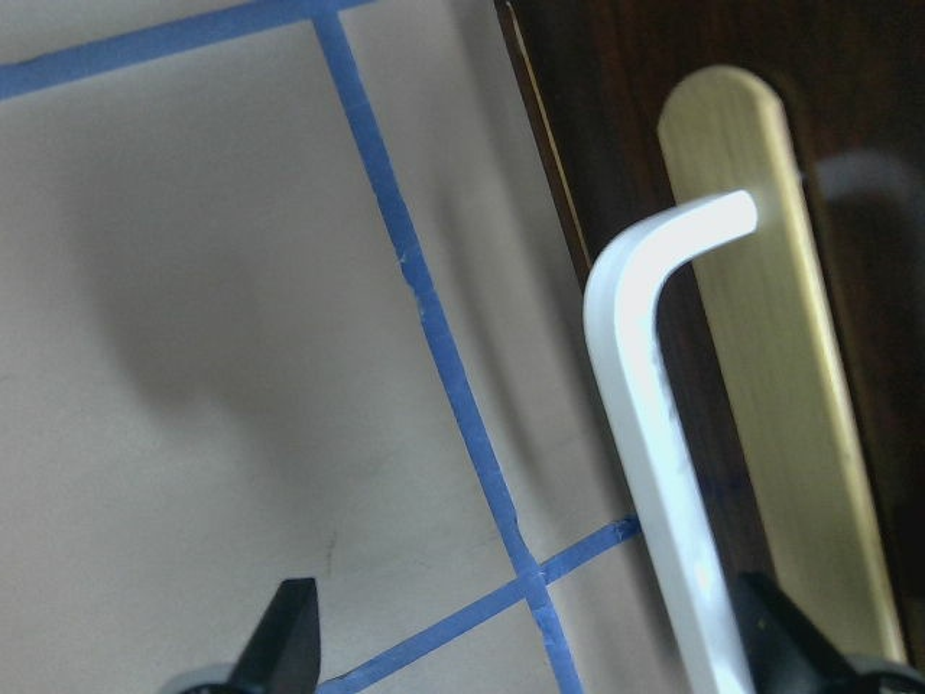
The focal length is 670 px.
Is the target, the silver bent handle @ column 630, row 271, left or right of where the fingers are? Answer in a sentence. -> The side of the gripper that the silver bent handle @ column 630, row 271 is on is the right.
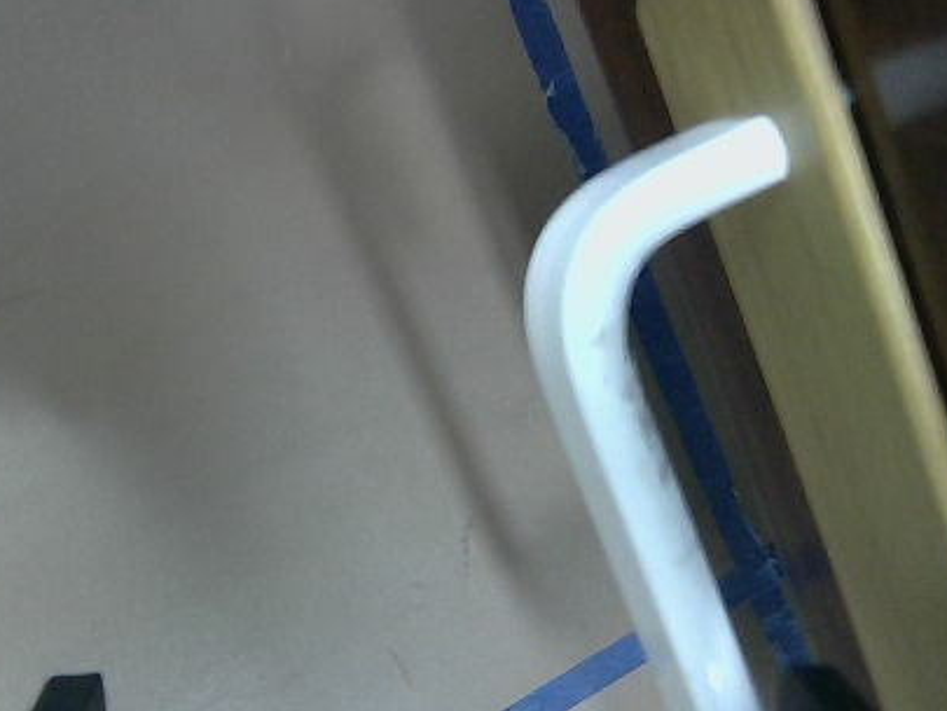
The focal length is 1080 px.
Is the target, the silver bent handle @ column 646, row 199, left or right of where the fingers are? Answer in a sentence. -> The side of the gripper that the silver bent handle @ column 646, row 199 is on is the right.
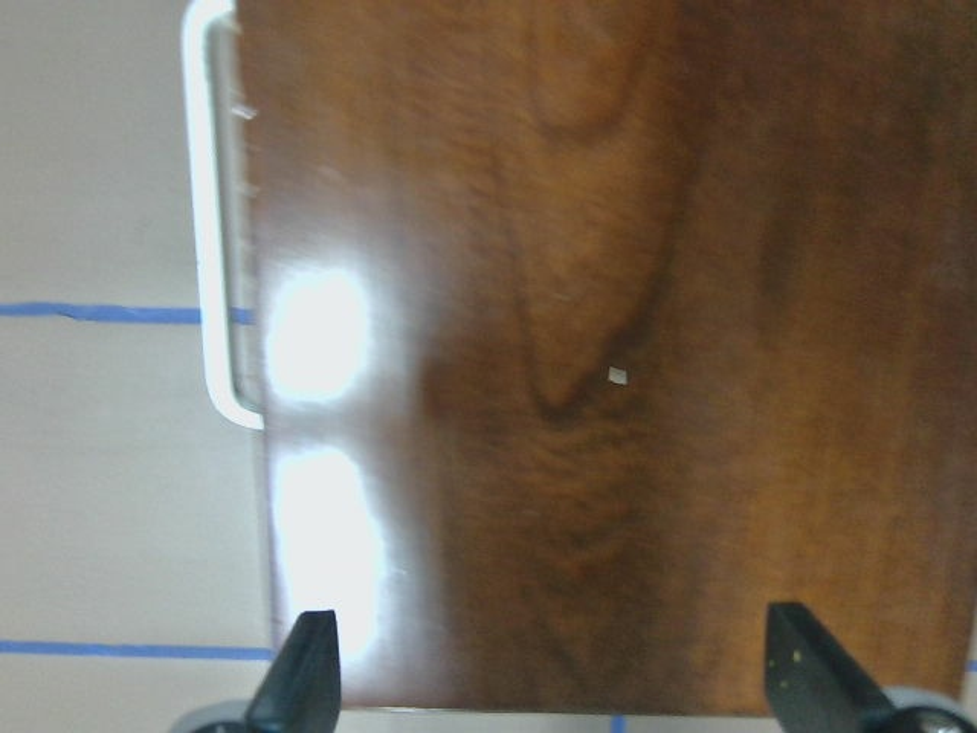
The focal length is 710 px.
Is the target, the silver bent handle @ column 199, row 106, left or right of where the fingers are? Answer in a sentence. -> The side of the gripper that the silver bent handle @ column 199, row 106 is on is the left.
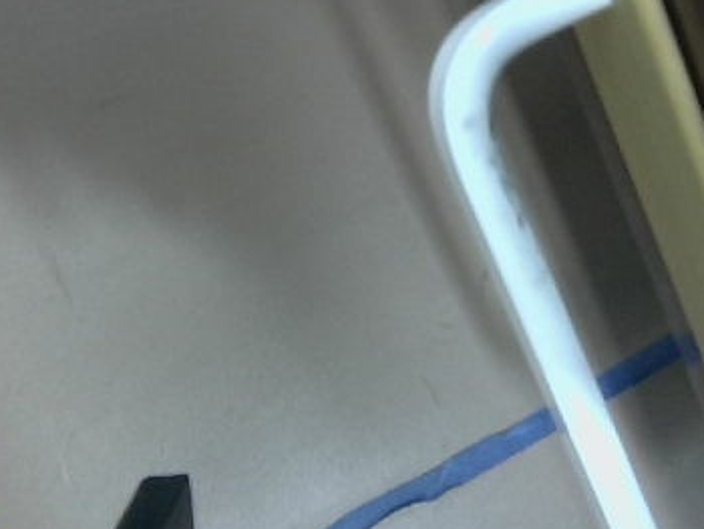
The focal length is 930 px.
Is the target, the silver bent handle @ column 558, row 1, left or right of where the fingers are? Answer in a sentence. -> The side of the gripper that the silver bent handle @ column 558, row 1 is on is the right.
